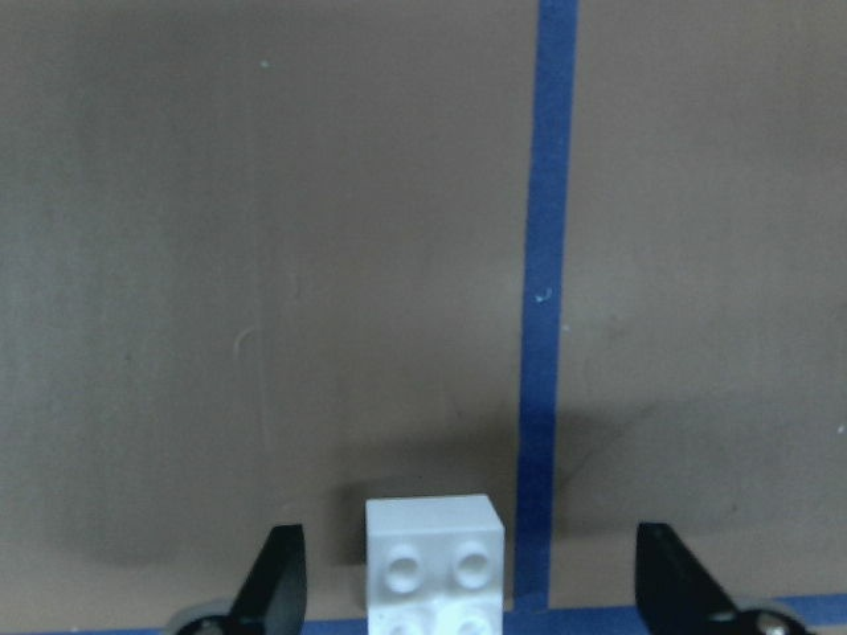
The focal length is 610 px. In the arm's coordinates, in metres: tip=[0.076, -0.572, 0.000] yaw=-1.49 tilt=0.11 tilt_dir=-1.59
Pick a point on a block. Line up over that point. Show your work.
Block: pixel (433, 545)
Where the gripper would land: (474, 539)
Offset right in the picture ≈ -0.013 m
Offset up in the picture ≈ 0.005 m
Picture right, in the arm's axes = (cos(yaw), sin(yaw)) = (cos(-1.49), sin(-1.49)) = (0.081, -0.997)
Picture up, in the arm's axes = (-sin(yaw), cos(yaw)) = (0.997, 0.081)
Move = offset right · picture right + offset up · picture up = -0.013 · (0.081, -0.997) + 0.005 · (0.997, 0.081) = (0.004, 0.013) m
Goal = tip + move = (0.076, -0.572) + (0.004, 0.013) = (0.080, -0.559) m
Length of the move = √(0.004² + 0.013²) = 0.014 m
Lined up to begin with (within 0.02 m)? 0.014 < 0.02, so yes
